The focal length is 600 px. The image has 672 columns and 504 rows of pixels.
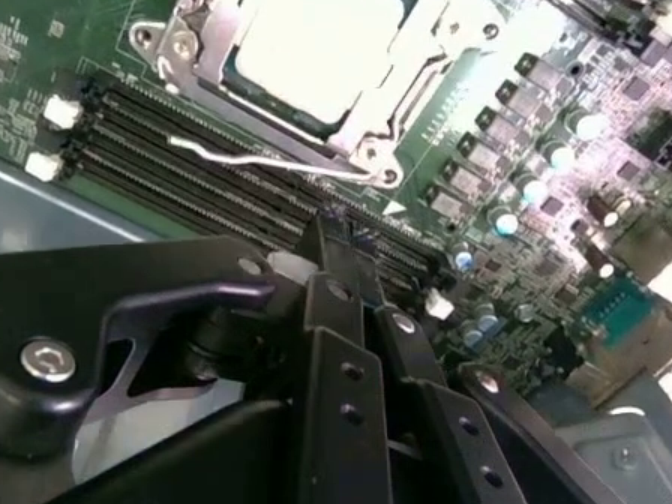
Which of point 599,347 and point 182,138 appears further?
point 599,347

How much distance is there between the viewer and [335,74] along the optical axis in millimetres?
191

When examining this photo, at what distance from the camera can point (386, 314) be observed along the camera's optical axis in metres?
0.125

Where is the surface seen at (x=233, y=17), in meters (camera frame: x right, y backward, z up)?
(-0.031, -0.181, 0.071)

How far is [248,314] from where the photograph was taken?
4.23 inches

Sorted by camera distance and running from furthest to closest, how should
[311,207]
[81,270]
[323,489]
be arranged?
[311,207] → [81,270] → [323,489]

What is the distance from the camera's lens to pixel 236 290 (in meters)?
0.104

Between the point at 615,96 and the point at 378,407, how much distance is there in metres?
0.168

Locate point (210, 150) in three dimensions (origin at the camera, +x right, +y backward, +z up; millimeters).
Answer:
(-43, -204, 35)

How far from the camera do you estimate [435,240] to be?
228 millimetres

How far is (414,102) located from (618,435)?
5.30 inches

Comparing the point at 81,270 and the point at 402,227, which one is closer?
the point at 81,270

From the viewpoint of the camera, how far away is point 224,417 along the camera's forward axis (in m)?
0.080

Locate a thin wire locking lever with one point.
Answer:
[263, 161]

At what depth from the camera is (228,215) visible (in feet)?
0.709

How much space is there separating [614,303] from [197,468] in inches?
8.36

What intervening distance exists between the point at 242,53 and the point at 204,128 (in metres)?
0.029

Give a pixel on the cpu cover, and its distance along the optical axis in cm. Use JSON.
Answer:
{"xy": [404, 104], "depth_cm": 20.1}

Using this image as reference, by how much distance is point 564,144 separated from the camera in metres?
0.209
